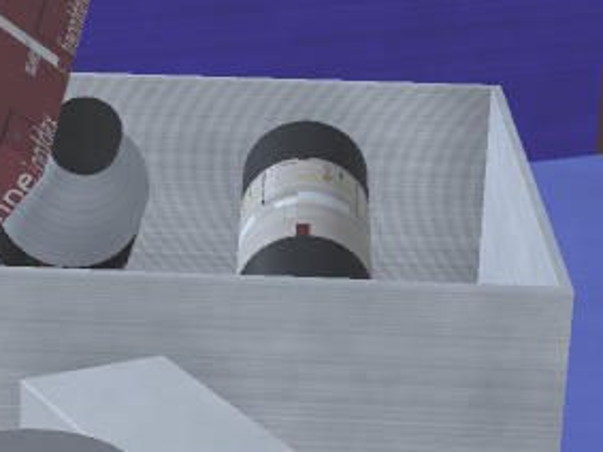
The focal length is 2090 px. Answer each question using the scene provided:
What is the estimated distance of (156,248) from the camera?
1.060 metres

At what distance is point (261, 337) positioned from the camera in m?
0.759

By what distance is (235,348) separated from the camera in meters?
0.760

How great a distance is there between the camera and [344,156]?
98.4cm

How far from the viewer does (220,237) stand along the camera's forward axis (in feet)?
3.472
